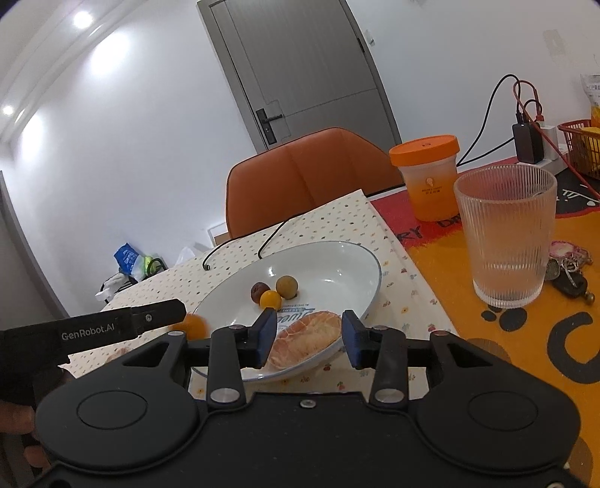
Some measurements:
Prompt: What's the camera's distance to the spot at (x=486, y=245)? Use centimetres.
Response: About 17 centimetres

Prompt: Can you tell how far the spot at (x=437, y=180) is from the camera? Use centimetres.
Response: About 34 centimetres

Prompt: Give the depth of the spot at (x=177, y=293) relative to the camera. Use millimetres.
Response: About 468 millimetres

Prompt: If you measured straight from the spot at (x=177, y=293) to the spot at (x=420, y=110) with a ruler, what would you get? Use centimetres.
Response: About 131 centimetres

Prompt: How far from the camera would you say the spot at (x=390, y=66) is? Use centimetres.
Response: About 125 centimetres

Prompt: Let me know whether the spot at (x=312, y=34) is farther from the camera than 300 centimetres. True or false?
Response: False

